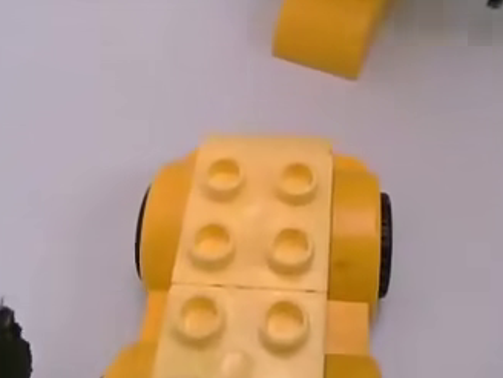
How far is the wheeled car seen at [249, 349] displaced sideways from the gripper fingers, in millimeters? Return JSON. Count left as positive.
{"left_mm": 12}

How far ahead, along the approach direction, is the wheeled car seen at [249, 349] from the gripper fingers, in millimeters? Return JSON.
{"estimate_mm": 12}

